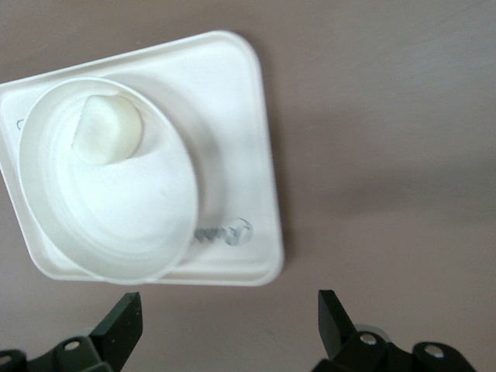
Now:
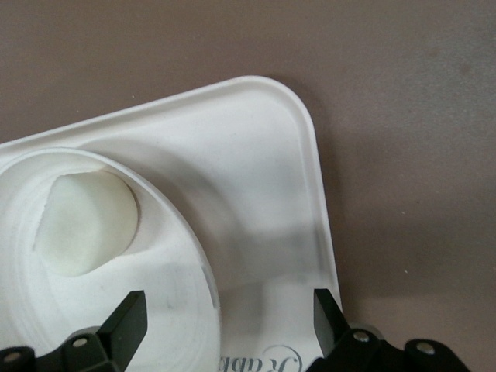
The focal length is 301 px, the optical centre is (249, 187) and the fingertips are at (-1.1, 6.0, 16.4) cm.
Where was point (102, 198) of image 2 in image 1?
[119, 112]
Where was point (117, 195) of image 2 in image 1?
[128, 112]
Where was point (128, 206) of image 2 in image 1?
[135, 121]
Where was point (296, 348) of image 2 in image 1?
[249, 220]
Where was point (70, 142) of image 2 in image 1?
[94, 75]
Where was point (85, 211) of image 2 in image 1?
[109, 119]
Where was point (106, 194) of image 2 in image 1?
[122, 110]
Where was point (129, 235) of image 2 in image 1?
[135, 142]
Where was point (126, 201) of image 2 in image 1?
[134, 117]
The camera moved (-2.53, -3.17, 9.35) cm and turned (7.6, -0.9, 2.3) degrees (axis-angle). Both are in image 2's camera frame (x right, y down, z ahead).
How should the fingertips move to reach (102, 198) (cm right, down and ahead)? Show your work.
Match in image 1: (119, 112)
Lens distortion: small
Corrected for the turn = (119, 112) rotated by (-7.6, 0.9, -2.3) degrees = (125, 159)
Shift in y = 159 - 198 = -39 px
Pixels from centre = 159 - 187 = -28 px
Depth = (focal length * move down - pixels from centre * move ahead) / shift = (301 * (-3.17) - (-28) * 9.35) / (-39) = (-954.17 - (-261.8)) / (-39) = -692.37 / (-39) = 17.8 cm
Right of the camera = (x - centre x) * depth / focal length = (102 - 249) * 17.8 / 301 = -8.7 cm
Down from the camera = (y - centre y) * depth / focal length = (198 - 187) * 17.8 / 301 = 0.7 cm
From the fingertips = (right, down, depth) - fingertips = (-8.7, 0.7, 17.8) - (-1.1, 6.0, 16.4) = (-7.6, -5.3, 1.4) cm
Would the fingertips close on that exact spot? no
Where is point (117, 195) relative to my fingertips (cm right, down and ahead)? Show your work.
Match in image 1: (128, 112)
Lens distortion: small
Corrected for the turn = (128, 112) rotated by (-7.6, 0.9, -2.3) degrees = (134, 158)
Shift in y = 158 - 195 = -37 px
Pixels from centre = 158 - 187 = -29 px
Depth = (focal length * move down - pixels from centre * move ahead) / shift = (301 * (-3.17) - (-29) * 9.35) / (-37) = (-954.17 - (-271.15)) / (-37) = -683.02 / (-37) = 18.5 cm
Right of the camera = (x - centre x) * depth / focal length = (117 - 249) * 18.5 / 301 = -8.1 cm
Down from the camera = (y - centre y) * depth / focal length = (195 - 187) * 18.5 / 301 = 0.5 cm
From the fingertips = (right, down, depth) - fingertips = (-8.1, 0.5, 18.5) - (-1.1, 6.0, 16.4) = (-7.0, -5.5, 2.1) cm
Would the fingertips close on that exact spot? no
